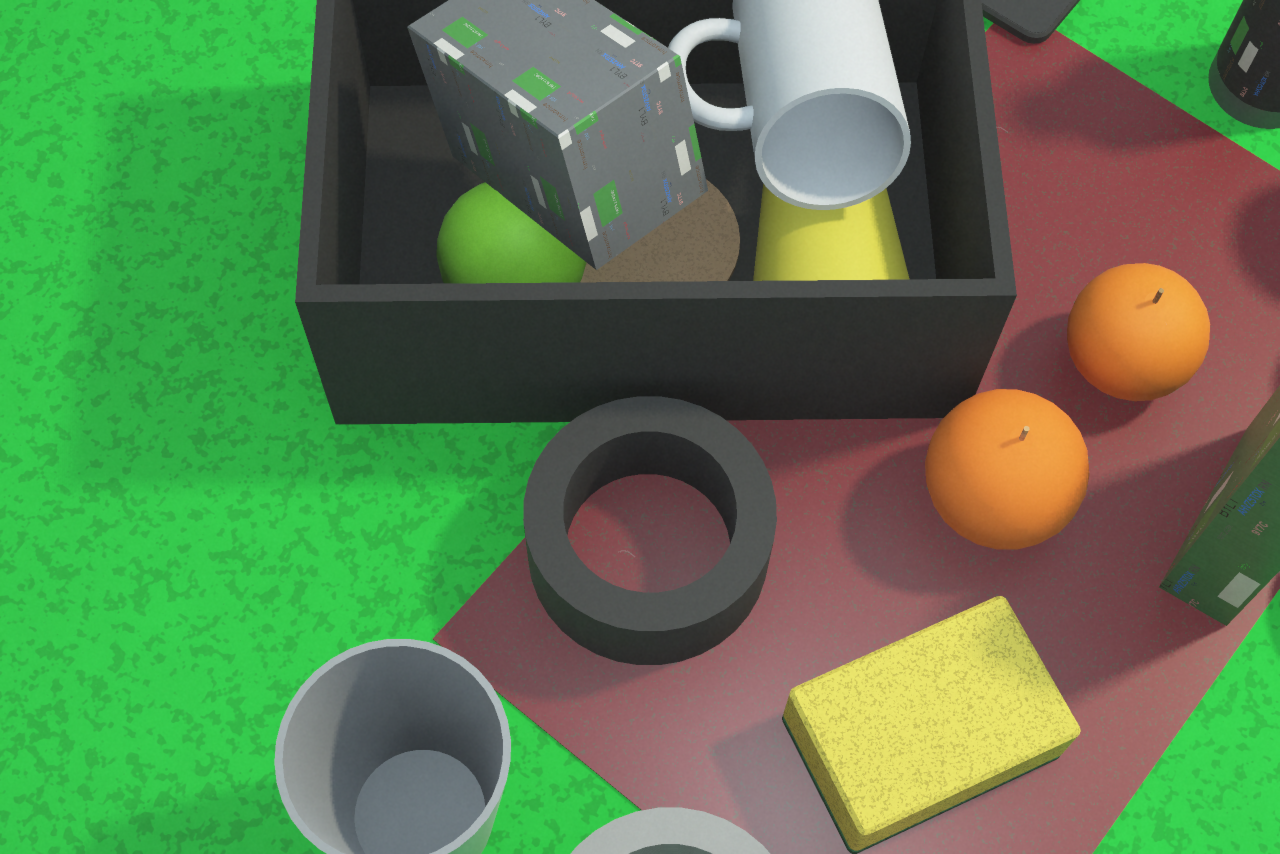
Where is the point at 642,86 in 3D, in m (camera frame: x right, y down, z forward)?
(0.001, -0.140, 0.739)

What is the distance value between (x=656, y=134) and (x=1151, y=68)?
329 millimetres

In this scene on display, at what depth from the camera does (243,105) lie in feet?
3.05

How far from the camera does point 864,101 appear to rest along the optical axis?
83.8 centimetres

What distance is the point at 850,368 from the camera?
0.81m

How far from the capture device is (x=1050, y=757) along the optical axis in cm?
77.5

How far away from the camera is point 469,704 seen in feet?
2.36

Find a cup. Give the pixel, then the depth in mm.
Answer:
[394, 752], 781 mm

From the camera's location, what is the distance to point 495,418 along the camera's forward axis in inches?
33.49

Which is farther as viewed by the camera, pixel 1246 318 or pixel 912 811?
pixel 1246 318

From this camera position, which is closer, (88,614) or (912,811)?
(912,811)

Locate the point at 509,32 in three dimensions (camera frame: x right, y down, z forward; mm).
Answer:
(-56, -169, 773)

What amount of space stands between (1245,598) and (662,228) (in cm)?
32.5

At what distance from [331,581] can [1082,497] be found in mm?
340

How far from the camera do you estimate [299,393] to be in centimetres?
86.2

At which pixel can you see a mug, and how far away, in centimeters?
[801, 66], 77.2 centimeters

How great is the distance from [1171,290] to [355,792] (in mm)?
429

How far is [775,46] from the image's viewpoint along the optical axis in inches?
31.13

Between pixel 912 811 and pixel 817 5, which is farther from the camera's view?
pixel 817 5
